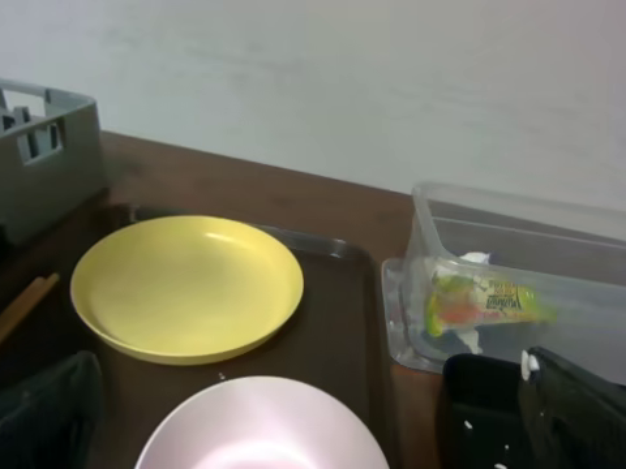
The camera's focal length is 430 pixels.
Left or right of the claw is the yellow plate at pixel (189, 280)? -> left
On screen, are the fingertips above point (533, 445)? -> Yes.
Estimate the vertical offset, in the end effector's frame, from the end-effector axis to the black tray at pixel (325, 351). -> 147 mm down.
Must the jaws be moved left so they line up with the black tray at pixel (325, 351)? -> No.
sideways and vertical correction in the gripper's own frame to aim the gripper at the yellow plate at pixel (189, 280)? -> 101 mm to the left and 122 mm down.
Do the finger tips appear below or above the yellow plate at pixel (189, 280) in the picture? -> Below.
